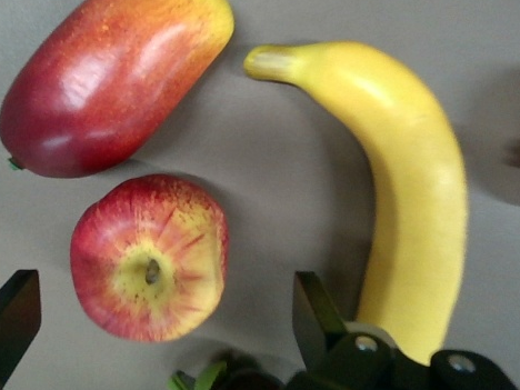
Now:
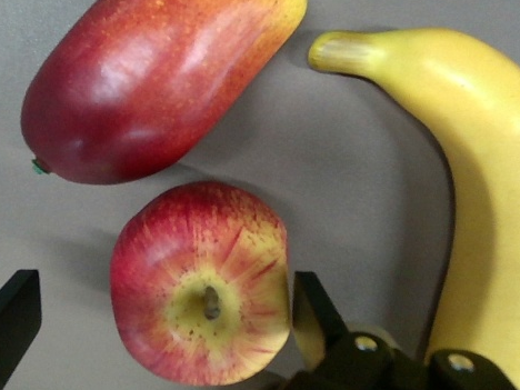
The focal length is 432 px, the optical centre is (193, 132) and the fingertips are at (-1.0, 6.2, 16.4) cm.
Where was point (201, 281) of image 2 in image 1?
[144, 254]
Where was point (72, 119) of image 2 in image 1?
[38, 124]
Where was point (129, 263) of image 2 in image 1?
[84, 239]
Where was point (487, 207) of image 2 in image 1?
[389, 190]
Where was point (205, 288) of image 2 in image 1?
[149, 260]
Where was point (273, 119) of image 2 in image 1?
[217, 120]
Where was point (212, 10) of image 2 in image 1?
[148, 32]
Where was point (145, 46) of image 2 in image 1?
[93, 63]
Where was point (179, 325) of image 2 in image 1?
[126, 289]
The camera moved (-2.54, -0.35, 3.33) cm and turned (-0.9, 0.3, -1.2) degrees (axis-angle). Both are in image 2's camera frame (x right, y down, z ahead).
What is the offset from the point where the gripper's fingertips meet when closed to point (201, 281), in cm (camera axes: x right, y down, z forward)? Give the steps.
Match in image 1: (144, 254)
Lens distortion: small
Corrected for the turn = (144, 254) rotated by (0.9, -0.3, 1.2) degrees = (139, 246)
Shift in x = 139 - 201 = -62 px
Pixels from centre = 139 - 193 = -54 px
Depth = (focal length * move right - pixels from centre * move ahead) / shift = (432 * (-2.54) - (-54) * 3.33) / (-62) = (-1097.28 - (-179.82)) / (-62) = -917.46 / (-62) = 14.8 cm
Right of the camera = (x - centre x) * depth / focal length = (201 - 193) * 14.8 / 432 = 0.3 cm
Down from the camera = (y - centre y) * depth / focal length = (281 - 132) * 14.8 / 432 = 5.1 cm
From the fingertips = (right, down, depth) - fingertips = (0.3, 5.1, 14.8) - (-1.0, 6.2, 16.4) = (1.3, -1.1, -1.6) cm
Between the fingers? maybe
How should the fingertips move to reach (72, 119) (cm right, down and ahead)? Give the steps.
Match in image 1: (38, 124)
Lens distortion: small
Corrected for the turn = (38, 124) rotated by (0.9, -0.3, 1.2) degrees = (36, 114)
Shift in x = 36 - 72 = -36 px
Pixels from centre = 36 - 193 = -157 px
Depth = (focal length * move right - pixels from centre * move ahead) / shift = (432 * (-2.54) - (-157) * 3.33) / (-36) = (-1097.28 - (-522.81)) / (-36) = -574.47 / (-36) = 16.0 cm
Right of the camera = (x - centre x) * depth / focal length = (72 - 193) * 16.0 / 432 = -4.5 cm
Down from the camera = (y - centre y) * depth / focal length = (119 - 132) * 16.0 / 432 = -0.5 cm
From the fingertips = (right, down, depth) - fingertips = (-4.5, -0.5, 16.0) - (-1.0, 6.2, 16.4) = (-3.5, -6.7, -0.4) cm
Between the fingers? no
